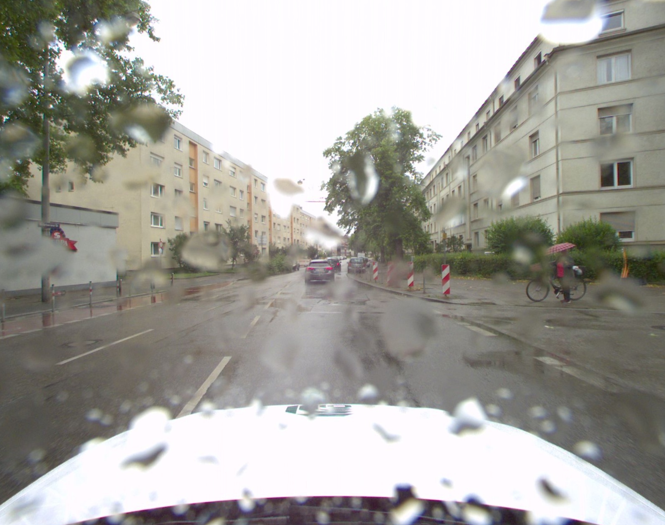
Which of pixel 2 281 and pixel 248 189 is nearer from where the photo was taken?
pixel 2 281

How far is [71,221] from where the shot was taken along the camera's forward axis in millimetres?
20257

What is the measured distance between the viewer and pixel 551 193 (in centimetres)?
2613

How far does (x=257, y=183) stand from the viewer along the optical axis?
66181mm

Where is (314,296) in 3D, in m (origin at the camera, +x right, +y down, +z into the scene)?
(-1.10, 1.88, 23.06)

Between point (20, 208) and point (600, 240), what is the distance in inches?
1027

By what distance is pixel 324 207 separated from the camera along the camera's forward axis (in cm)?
4444

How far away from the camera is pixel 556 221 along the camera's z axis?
25652 millimetres

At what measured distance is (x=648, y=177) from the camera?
22900 millimetres

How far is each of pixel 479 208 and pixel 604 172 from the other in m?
15.3

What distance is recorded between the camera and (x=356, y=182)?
1583 inches

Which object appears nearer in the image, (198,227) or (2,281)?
(2,281)

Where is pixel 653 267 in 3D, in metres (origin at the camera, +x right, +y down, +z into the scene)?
(12.25, 0.18, 16.08)

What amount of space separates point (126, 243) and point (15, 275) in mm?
18041

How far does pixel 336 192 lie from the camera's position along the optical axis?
40101 millimetres

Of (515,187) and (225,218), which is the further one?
(225,218)

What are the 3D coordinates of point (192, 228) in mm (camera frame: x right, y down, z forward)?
(-15902, -3747, 44540)

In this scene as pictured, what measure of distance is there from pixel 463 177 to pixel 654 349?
44674 mm

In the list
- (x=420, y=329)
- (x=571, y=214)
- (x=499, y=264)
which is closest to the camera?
(x=420, y=329)

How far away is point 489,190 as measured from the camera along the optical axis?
3863 centimetres

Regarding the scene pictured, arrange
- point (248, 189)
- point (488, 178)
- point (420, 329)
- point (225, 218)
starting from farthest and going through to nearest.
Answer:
point (248, 189)
point (225, 218)
point (488, 178)
point (420, 329)

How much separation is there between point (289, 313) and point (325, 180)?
33.4 meters

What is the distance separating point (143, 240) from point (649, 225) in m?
36.2
